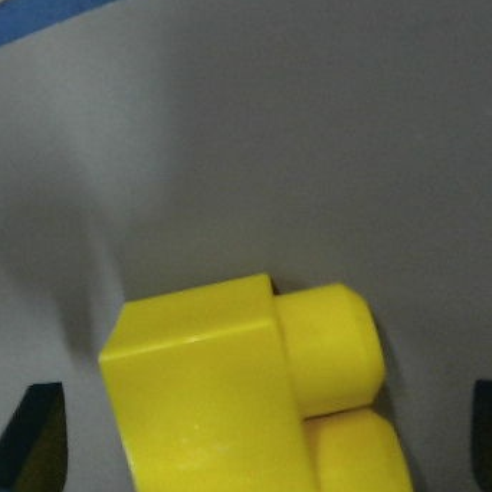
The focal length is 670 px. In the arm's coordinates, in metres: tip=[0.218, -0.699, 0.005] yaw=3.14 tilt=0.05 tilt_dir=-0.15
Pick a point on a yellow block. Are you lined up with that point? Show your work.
Yellow block: at (217, 393)
Where the gripper would land: (272, 390)
Error right in the picture ≈ -0.011 m
Error up in the picture ≈ 0.010 m
Picture right, in the arm's axes = (cos(yaw), sin(yaw)) = (cos(3.14), sin(3.14)) = (-1.000, 0.002)
Picture up, in the arm's axes = (-sin(yaw), cos(yaw)) = (-0.002, -1.000)
Move = error right × picture right + error up × picture up = -0.011 × (-1.000, 0.002) + 0.010 × (-0.002, -1.000) = (0.011, -0.010) m
Goal = tip + move = (0.218, -0.699) + (0.011, -0.010) = (0.229, -0.709) m
Distance to move = √(0.011² + (-0.010)²) = 0.015 m
Lined up (within 0.02 m)? 0.015 < 0.02, so yes
